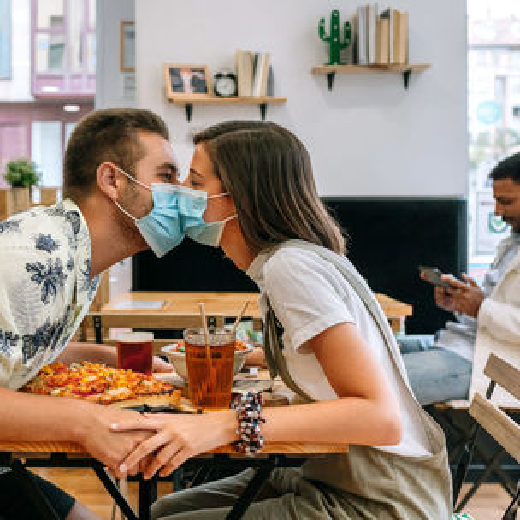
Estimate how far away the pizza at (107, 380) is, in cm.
144.1
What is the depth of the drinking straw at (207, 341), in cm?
141.2
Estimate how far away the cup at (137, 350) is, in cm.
173.5
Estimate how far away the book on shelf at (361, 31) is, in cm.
465.2
